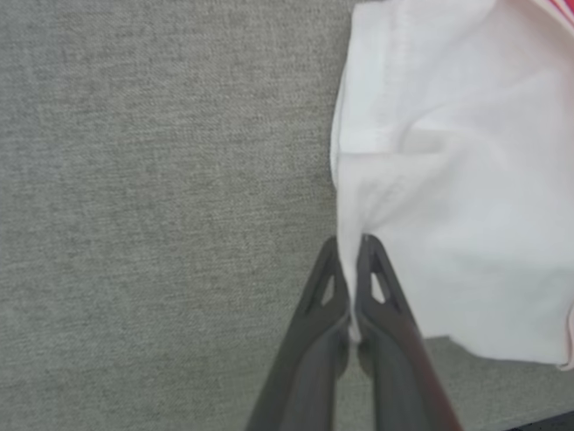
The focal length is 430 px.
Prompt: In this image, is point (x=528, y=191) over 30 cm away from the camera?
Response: no

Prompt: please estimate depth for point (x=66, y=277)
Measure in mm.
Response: 138 mm

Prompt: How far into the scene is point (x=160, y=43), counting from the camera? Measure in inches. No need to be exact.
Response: 5 in

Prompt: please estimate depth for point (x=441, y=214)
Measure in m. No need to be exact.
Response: 0.13 m

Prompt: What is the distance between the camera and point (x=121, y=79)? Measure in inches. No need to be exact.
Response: 5 in

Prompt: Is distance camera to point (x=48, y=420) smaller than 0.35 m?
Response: yes

